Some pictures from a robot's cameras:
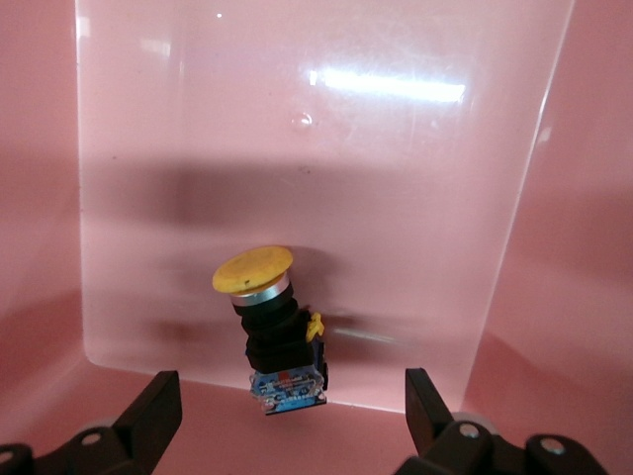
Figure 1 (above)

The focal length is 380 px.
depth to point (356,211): 19.0 cm
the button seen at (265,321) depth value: 17.7 cm
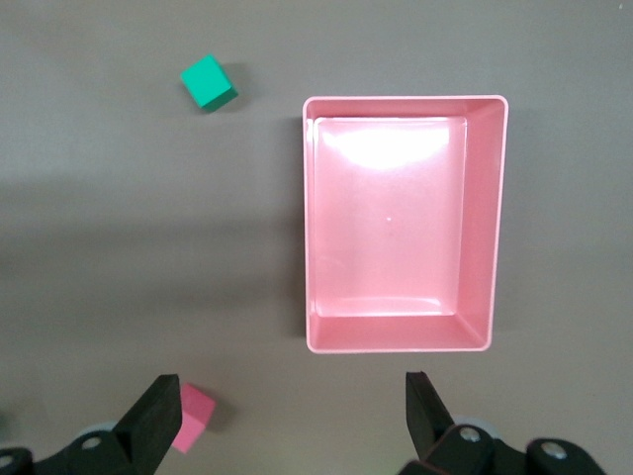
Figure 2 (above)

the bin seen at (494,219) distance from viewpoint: 47.8 cm
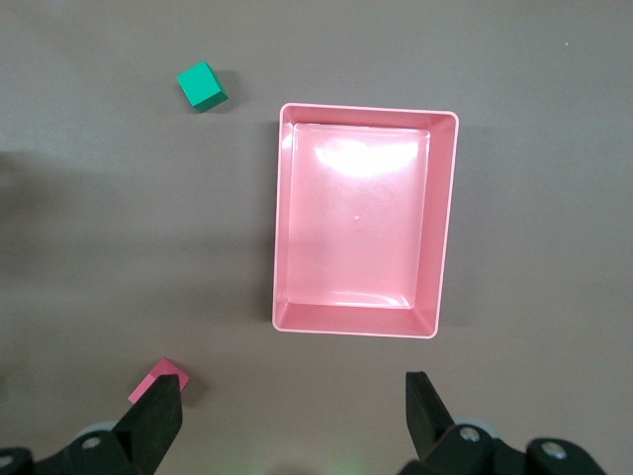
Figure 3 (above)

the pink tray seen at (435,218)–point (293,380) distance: 37.1 cm
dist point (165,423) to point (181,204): 53.9 cm
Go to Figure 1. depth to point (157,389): 13.4 cm
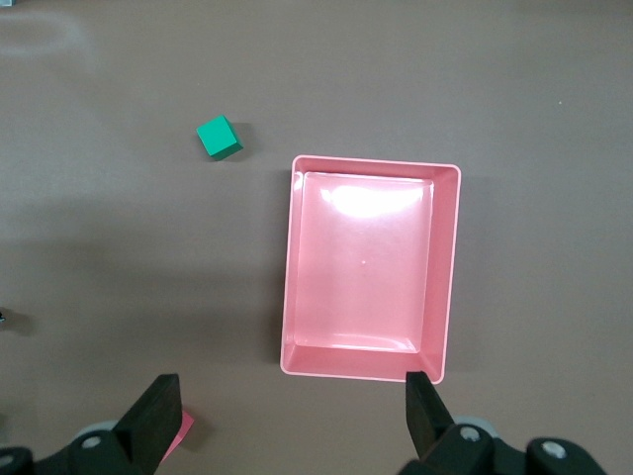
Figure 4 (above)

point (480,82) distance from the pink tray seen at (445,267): 31.4 cm
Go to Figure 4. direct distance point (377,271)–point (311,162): 21.5 cm
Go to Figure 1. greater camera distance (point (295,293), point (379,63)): point (295,293)
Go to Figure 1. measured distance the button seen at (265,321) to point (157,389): 5.6 cm
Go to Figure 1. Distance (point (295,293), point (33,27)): 16.6 cm
